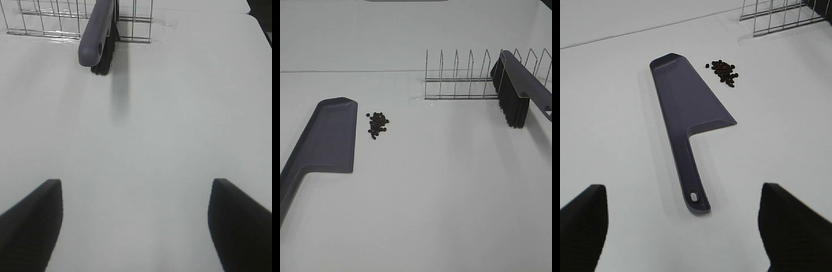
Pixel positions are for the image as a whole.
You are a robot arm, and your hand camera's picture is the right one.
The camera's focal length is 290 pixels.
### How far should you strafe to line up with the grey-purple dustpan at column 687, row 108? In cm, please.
Around 1.3 cm to the right.

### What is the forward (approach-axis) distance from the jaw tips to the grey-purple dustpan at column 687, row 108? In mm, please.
Looks like 390 mm.

